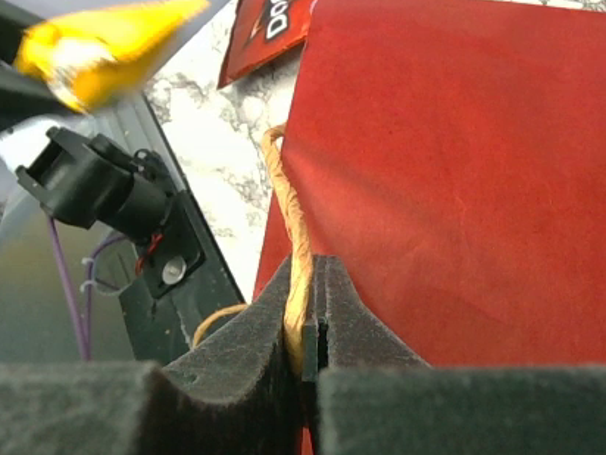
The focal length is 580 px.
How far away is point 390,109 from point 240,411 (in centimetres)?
16.2

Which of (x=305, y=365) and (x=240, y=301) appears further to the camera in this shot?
(x=240, y=301)

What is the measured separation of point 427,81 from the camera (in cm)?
20.1

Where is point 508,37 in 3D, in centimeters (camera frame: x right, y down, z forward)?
(8.0, -7.4, 21.7)

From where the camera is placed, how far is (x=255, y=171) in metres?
0.602

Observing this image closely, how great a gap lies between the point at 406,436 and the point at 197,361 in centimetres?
5.6

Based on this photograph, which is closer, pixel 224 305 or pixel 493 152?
pixel 493 152

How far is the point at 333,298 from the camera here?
0.358ft

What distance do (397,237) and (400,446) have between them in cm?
14.1

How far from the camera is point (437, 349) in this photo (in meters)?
0.157

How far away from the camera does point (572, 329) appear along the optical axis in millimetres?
156

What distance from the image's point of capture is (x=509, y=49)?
21.3cm

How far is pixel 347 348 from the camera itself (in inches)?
3.38

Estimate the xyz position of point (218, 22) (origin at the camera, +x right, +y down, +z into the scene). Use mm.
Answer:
(-113, -274, 767)

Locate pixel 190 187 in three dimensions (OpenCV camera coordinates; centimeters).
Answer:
(-12.4, -4.5, 65.2)

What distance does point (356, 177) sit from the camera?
180 mm

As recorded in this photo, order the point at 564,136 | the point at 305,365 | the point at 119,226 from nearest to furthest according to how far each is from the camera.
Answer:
the point at 305,365 < the point at 564,136 < the point at 119,226

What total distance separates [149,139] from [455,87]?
0.595 m

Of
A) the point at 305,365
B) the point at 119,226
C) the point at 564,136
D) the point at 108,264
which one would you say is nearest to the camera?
the point at 305,365

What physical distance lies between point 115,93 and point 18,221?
27.21 inches

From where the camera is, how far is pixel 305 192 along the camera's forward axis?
0.177m

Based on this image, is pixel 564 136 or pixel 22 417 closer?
pixel 22 417

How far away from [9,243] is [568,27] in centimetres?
79.3
